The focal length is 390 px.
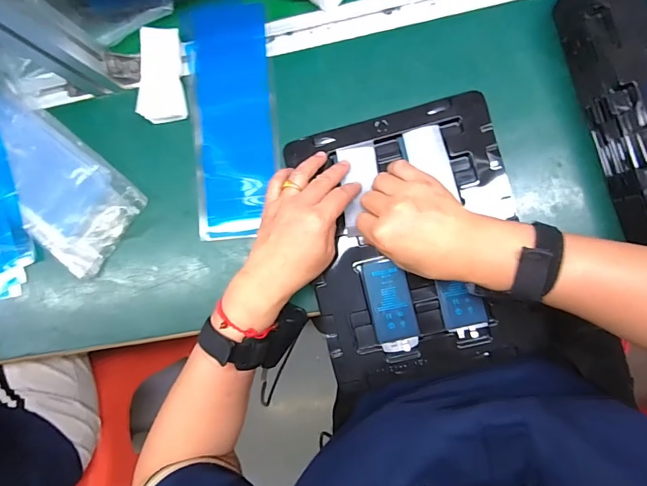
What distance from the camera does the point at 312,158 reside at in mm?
400

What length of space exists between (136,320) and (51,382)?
299 millimetres

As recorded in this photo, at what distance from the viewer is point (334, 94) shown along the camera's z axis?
434mm

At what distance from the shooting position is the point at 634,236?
1.196 ft

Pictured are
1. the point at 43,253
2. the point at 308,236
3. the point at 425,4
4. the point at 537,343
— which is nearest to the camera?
the point at 308,236

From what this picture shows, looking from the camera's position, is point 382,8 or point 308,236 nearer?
point 308,236

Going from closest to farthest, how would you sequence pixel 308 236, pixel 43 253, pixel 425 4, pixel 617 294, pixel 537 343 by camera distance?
1. pixel 617 294
2. pixel 308 236
3. pixel 537 343
4. pixel 425 4
5. pixel 43 253

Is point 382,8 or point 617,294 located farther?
point 382,8

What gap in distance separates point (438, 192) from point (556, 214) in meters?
0.160

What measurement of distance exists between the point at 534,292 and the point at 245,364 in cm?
25.6

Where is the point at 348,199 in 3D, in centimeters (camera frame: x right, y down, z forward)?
(2.5, -4.2, 37.3)

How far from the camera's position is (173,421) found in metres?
0.352

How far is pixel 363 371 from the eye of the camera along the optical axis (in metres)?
0.399

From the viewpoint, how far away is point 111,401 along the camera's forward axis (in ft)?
2.496

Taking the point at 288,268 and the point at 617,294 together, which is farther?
the point at 288,268

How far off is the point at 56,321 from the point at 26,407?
0.235 metres

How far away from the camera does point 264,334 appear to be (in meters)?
0.358

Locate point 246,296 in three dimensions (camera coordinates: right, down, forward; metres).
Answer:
(-0.069, 0.048, 0.352)

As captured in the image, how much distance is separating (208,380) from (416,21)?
43.6 cm

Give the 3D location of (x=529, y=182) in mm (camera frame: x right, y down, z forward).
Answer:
(217, -63, 397)

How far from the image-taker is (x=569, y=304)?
28.9 centimetres

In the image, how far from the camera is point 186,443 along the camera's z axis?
0.343m

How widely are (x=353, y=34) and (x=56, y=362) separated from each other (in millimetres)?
663
